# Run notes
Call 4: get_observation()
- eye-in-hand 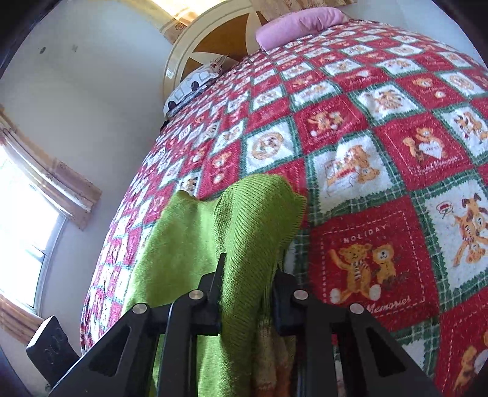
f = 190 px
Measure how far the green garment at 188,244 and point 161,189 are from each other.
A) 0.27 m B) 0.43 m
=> A) 0.27 m
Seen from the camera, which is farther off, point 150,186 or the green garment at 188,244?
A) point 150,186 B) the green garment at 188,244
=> A) point 150,186
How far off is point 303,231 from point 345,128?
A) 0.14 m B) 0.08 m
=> A) 0.14 m
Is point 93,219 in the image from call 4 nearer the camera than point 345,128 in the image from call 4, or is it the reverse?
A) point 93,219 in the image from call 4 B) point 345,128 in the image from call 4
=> B) point 345,128 in the image from call 4
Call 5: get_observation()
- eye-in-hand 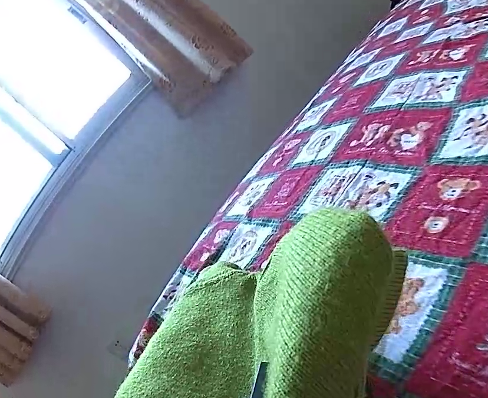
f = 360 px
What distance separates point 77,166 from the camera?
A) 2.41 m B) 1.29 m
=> B) 1.29 m
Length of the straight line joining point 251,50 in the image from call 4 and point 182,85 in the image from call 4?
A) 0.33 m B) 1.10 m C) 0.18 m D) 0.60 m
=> D) 0.60 m
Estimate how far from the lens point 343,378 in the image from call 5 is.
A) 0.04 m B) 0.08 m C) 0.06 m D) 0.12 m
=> B) 0.08 m
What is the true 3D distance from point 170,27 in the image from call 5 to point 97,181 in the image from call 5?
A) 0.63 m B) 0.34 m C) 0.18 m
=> A) 0.63 m
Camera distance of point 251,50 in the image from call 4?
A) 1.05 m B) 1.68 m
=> A) 1.05 m
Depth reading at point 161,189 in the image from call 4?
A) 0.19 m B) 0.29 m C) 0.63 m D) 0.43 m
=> D) 0.43 m
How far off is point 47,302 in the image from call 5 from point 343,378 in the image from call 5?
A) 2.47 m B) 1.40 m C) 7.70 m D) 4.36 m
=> B) 1.40 m
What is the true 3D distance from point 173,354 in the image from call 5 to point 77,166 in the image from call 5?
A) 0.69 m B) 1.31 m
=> B) 1.31 m
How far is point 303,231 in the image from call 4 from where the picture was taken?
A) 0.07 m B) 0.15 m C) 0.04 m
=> B) 0.15 m
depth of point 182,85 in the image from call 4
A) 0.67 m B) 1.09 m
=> B) 1.09 m
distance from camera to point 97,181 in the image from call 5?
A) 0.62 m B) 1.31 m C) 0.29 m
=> B) 1.31 m
